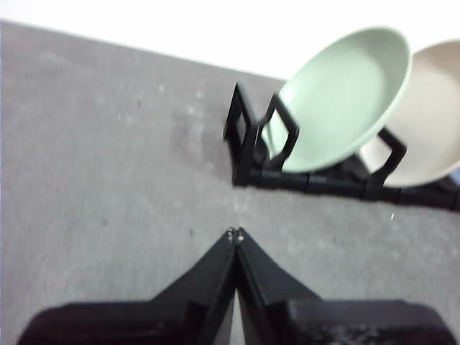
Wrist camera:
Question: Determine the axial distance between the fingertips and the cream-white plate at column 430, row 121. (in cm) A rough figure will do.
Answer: About 29 cm

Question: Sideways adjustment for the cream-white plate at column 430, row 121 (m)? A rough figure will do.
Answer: Right 0.25 m

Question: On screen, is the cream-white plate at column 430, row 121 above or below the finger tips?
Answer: Above

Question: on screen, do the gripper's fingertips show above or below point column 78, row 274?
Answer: Above

